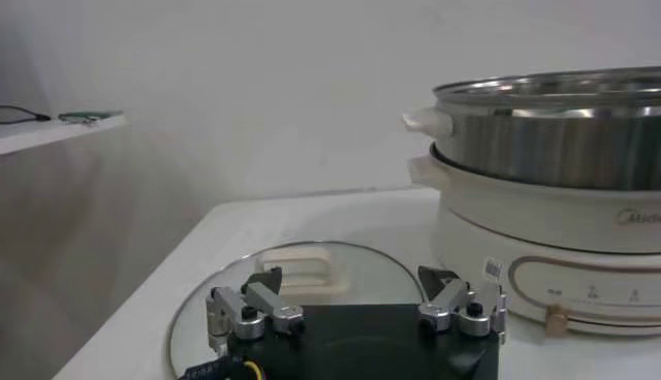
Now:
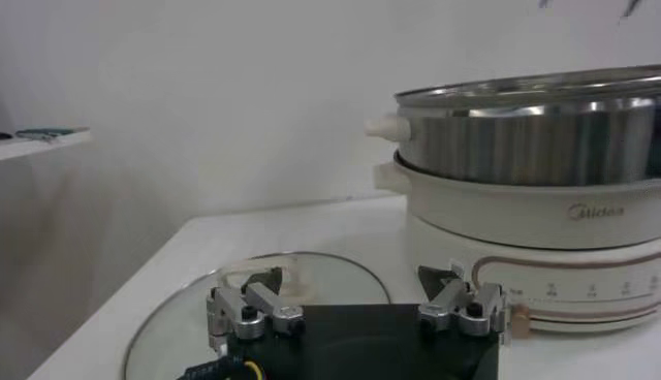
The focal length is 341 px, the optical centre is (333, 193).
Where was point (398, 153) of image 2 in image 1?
[434, 147]
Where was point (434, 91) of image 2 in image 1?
[474, 84]
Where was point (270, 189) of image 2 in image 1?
[295, 177]
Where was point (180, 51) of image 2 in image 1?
[212, 36]
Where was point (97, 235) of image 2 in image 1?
[126, 217]
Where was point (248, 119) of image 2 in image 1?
[277, 107]
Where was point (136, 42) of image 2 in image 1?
[169, 27]
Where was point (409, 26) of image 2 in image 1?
[444, 16]
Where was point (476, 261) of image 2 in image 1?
[514, 260]
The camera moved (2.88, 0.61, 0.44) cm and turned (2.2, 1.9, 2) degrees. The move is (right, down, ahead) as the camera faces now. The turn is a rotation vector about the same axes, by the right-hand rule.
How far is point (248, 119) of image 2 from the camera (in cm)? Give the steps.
In image 1: (277, 107)
Lens distortion: small
With the camera's turn undone = (277, 107) rotated by (-2.2, -1.9, -2) degrees = (263, 123)
Shift in x = 263 - 248 = 15 px
Pixels from centre = 263 - 333 = -70 px
Depth = (focal length * move right - pixels from centre * move ahead) / shift = (341 * 2.88 - (-70) * 0.44) / 15 = (982.08 - (-30.8)) / 15 = 1012.88 / 15 = 67.5 cm
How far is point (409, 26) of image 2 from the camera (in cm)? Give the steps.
In image 1: (444, 16)
Lens distortion: small
With the camera's turn undone = (444, 16) rotated by (-2.2, -1.9, -2) degrees = (424, 30)
Shift in x = 424 - 409 = 15 px
Pixels from centre = 424 - 333 = 91 px
Depth = (focal length * move right - pixels from centre * move ahead) / shift = (341 * 2.88 - 91 * 0.44) / 15 = (982.08 - 40.04) / 15 = 942.04 / 15 = 62.8 cm
